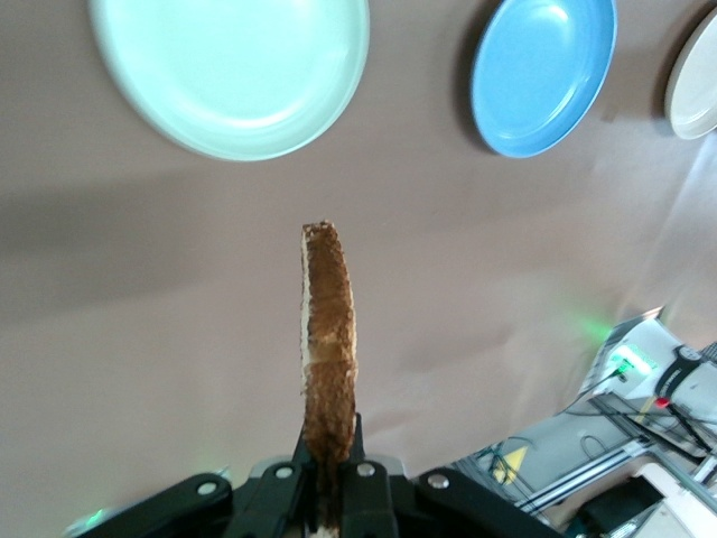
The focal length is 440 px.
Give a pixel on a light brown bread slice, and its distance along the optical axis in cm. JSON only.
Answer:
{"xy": [327, 337], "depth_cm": 13.4}

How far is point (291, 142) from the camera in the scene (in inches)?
15.74

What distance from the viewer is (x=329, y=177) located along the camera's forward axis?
0.46 metres

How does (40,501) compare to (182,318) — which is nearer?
(182,318)

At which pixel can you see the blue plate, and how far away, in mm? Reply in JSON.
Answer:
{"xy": [543, 73], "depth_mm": 497}

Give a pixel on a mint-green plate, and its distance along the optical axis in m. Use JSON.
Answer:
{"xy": [230, 67], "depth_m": 0.355}

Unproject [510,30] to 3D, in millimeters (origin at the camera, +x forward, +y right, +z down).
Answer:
(448, 154, -253)

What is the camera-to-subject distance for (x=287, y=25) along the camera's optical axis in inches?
14.07

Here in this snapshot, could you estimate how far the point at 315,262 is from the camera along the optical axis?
0.15m

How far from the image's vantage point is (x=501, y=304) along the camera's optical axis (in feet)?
2.34

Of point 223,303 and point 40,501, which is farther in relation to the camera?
point 40,501

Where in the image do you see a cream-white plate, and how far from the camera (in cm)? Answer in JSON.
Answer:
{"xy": [695, 84], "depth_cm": 62.8}

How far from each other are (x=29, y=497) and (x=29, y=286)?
0.943ft

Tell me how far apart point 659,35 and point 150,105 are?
0.61 metres

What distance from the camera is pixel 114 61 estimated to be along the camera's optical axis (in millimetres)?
310

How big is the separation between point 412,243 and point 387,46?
23.4 centimetres

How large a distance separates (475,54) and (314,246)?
1.241 ft

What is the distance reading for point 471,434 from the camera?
36.11 inches

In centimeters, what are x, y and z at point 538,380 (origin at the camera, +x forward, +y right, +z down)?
(92.7, 37.8, 22.9)

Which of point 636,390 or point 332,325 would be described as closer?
point 332,325

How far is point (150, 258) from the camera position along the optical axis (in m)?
0.41
